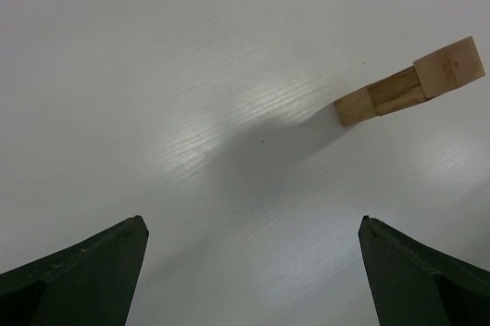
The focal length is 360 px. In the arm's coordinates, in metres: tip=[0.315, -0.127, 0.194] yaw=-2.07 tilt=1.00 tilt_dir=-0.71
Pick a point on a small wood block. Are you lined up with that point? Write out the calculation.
Small wood block: pixel (452, 67)
Where the gripper would land if it went straight down: (193, 221)
Error right in the image ≈ 0.152 m
Error up in the image ≈ 0.103 m
Image right, in the arm's axes = (cos(yaw), sin(yaw)) = (cos(-2.07), sin(-2.07)) = (-0.479, -0.878)
Image up, in the arm's axes = (-sin(yaw), cos(yaw)) = (0.878, -0.479)
Move = error right * image right + error up * image up = 0.152 * (-0.479, -0.878) + 0.103 * (0.878, -0.479) = (0.018, -0.183) m
New position = tip + move = (0.315, -0.127) + (0.018, -0.183) = (0.333, -0.310) m
Length of the move = sqrt(0.018^2 + (-0.183)^2) = 0.184 m
Lined up (within 0.02 m)? 0.184 >= 0.02, so no
